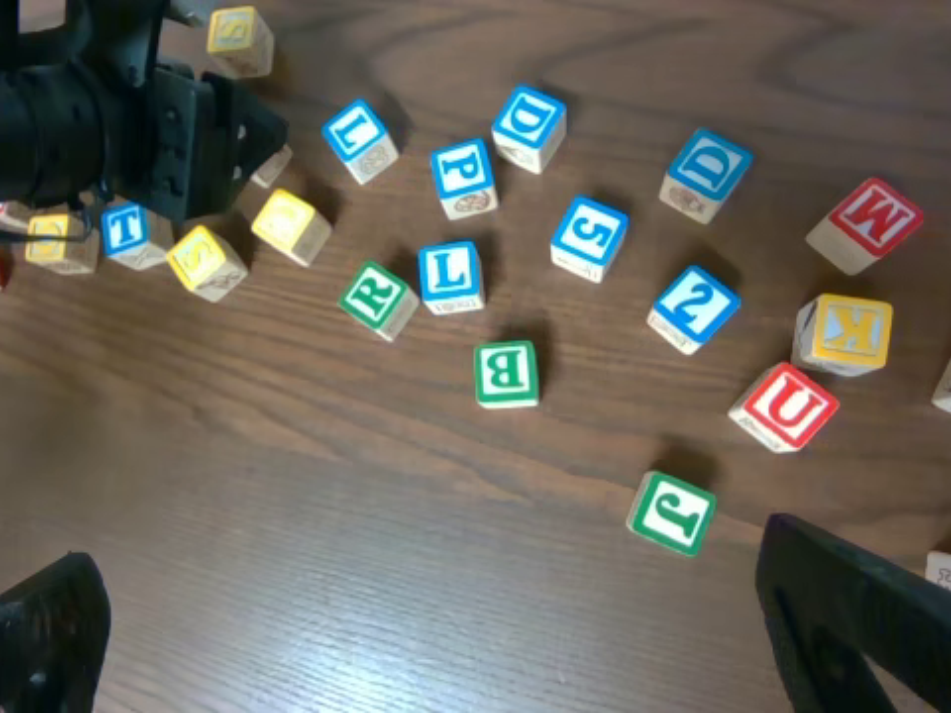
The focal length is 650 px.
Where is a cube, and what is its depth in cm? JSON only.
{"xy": [866, 226], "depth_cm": 29.6}
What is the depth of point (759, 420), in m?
0.292
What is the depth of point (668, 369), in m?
0.334
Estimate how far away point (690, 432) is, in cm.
32.6
